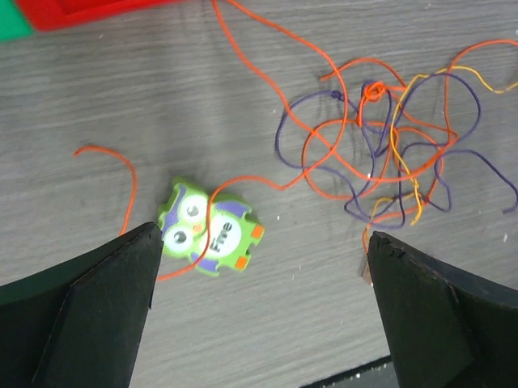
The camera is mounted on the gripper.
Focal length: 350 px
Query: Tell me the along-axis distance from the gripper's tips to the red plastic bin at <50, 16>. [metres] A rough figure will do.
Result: about 0.08 metres
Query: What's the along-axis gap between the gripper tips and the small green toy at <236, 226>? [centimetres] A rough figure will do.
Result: about 5 centimetres
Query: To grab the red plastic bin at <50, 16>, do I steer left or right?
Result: left
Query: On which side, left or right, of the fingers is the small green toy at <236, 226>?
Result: left
